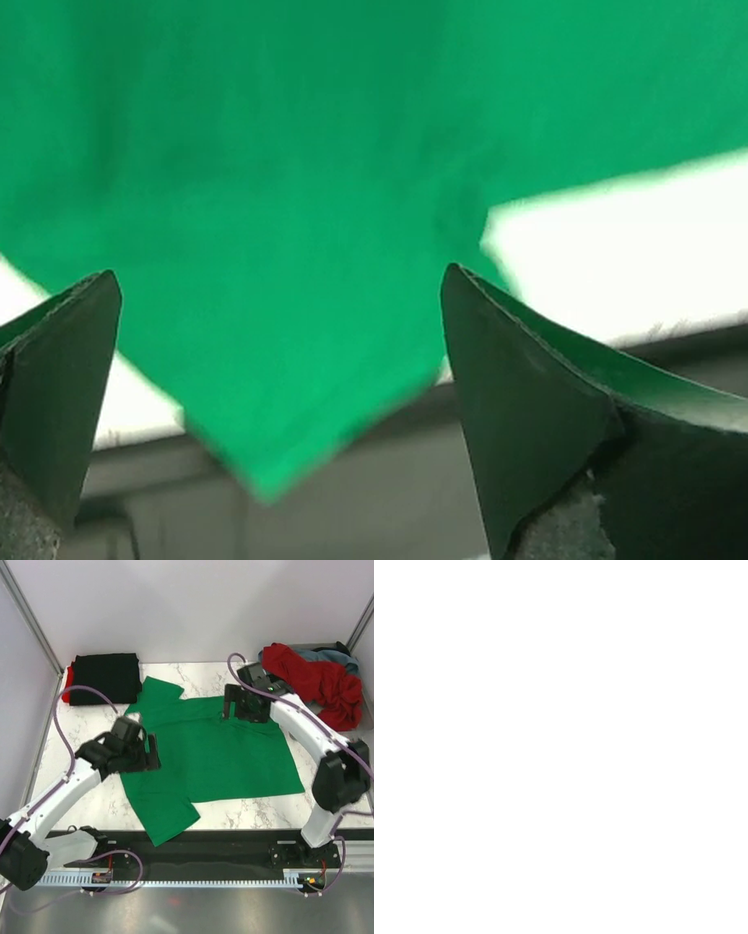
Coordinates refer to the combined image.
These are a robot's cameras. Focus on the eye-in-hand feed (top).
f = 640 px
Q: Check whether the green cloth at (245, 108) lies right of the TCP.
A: No
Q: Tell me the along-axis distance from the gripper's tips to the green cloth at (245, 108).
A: ~0.105 m
